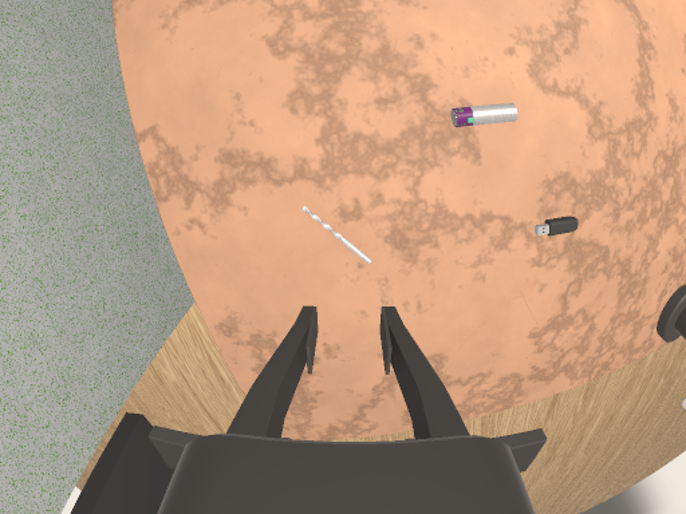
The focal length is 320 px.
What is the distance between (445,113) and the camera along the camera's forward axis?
21.2 cm

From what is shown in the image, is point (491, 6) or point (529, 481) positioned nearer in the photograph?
point (491, 6)

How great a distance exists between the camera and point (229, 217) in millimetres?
250

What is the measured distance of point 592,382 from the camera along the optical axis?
121.4cm

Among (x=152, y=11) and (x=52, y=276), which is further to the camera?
(x=52, y=276)

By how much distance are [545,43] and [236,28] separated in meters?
0.242

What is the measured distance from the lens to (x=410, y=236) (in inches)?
9.97

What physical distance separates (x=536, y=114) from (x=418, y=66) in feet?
0.338

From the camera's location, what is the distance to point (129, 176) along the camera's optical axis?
637 mm

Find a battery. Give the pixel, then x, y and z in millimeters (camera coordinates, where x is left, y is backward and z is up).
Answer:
(484, 114), at (-101, -198, 102)

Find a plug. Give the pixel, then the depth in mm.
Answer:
(556,226), 234 mm

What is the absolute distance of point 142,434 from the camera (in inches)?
52.05

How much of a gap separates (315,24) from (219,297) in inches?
9.67

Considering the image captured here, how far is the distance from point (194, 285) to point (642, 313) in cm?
53.3

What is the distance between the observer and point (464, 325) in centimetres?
28.9

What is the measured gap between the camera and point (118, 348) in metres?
0.525

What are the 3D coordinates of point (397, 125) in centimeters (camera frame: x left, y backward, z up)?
(-3.9, -21.8, 9.6)

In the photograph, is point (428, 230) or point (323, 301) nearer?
point (428, 230)

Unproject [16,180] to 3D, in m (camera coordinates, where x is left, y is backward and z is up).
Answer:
(0.538, -0.320, 0.127)
